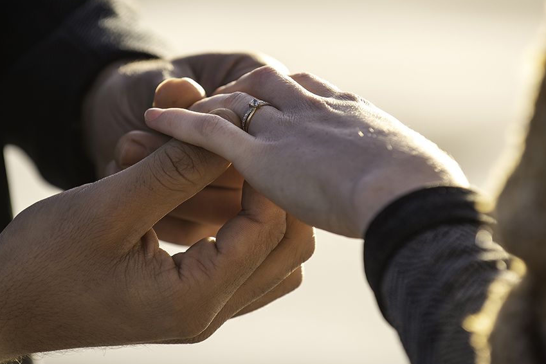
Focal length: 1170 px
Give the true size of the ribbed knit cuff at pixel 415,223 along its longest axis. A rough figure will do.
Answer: Approximately 4 inches.
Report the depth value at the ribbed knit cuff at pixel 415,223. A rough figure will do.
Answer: Its depth is about 32 inches.
